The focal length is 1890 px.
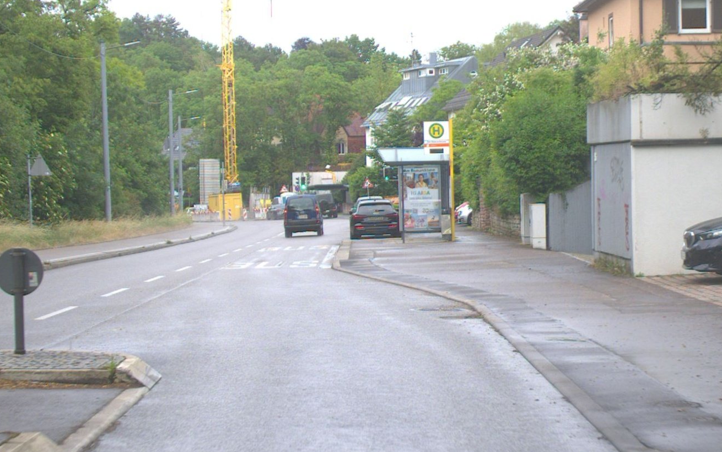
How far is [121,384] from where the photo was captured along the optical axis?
48.4ft

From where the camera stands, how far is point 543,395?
567 inches

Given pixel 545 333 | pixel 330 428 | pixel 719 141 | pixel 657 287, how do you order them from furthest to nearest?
pixel 719 141
pixel 657 287
pixel 545 333
pixel 330 428

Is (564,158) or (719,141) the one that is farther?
(564,158)

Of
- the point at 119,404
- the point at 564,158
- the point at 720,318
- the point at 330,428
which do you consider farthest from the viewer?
the point at 564,158

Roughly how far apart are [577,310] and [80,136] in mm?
53091

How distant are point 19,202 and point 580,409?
5163 cm

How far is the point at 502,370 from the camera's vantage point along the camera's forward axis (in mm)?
16367

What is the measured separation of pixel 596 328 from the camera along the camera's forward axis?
20.4 m

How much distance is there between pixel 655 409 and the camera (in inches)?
511

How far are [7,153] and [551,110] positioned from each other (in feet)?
77.6

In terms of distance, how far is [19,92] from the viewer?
221 ft

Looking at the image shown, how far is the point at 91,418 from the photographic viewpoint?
12.6 metres

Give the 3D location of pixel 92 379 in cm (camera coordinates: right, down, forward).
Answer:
(-211, 120, 1489)

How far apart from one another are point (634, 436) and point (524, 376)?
4281mm

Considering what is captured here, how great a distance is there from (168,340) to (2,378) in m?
5.03

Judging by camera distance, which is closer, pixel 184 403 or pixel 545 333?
pixel 184 403

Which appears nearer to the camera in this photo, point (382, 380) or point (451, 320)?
point (382, 380)

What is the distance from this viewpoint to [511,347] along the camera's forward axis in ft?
61.9

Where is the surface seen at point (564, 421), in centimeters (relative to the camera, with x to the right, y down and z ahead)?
(137, 131, 1276)

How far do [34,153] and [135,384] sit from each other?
53803mm

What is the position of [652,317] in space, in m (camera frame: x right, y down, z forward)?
(3.43, 1.07, 22.18)

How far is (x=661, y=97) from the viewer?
3069 cm
